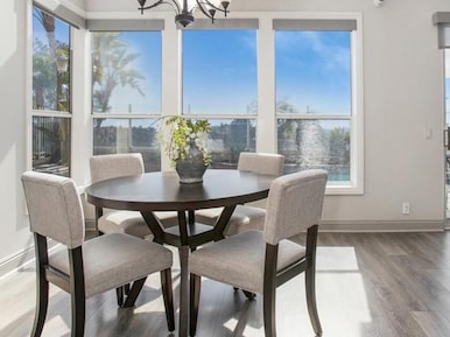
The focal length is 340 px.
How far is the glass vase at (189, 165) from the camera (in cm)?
212.5
